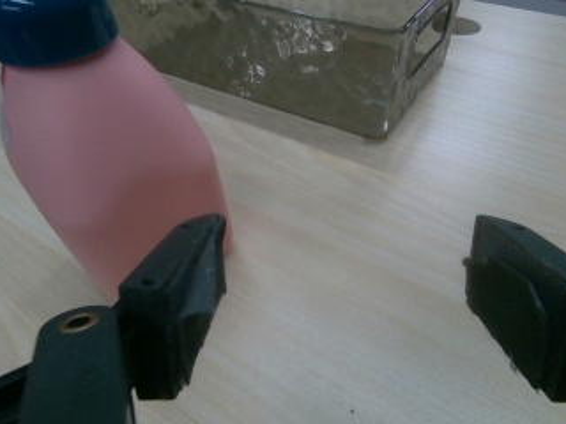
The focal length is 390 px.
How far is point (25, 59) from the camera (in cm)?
11.1
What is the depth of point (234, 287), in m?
0.19
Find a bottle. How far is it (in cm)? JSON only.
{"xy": [107, 145], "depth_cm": 12.7}
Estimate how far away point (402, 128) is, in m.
0.28
